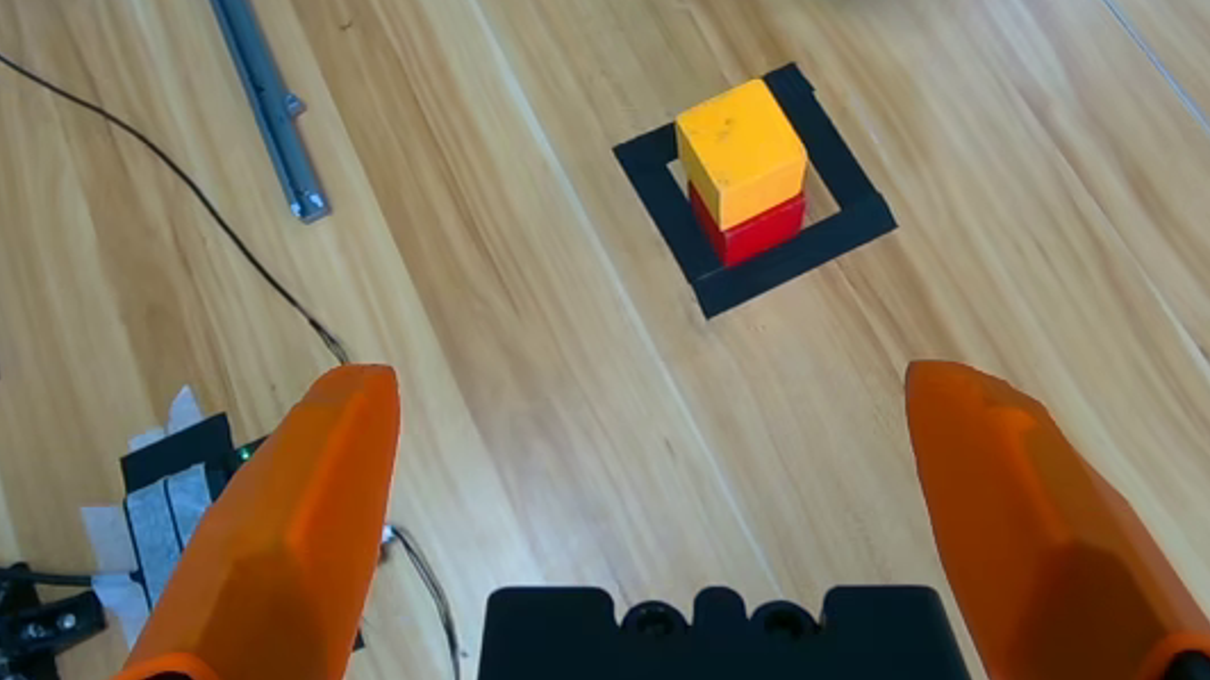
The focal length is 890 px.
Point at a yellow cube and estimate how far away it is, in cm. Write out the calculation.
Location: (742, 153)
Opposite edges: (713, 98), (768, 208)
Span in the image = sqrt((768 - 713)^2 + (208 - 98)^2) = 123 px
Physical span ≈ 5.2 cm
Depth = focal length * physical span / span in the image = 890 * 5.2 / 123 = 37.6 cm
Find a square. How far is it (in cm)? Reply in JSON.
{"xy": [863, 217], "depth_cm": 42.8}
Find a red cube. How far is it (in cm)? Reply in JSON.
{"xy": [778, 224], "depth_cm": 40.7}
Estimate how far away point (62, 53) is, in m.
0.50
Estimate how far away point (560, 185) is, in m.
0.45
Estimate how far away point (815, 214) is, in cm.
43.1
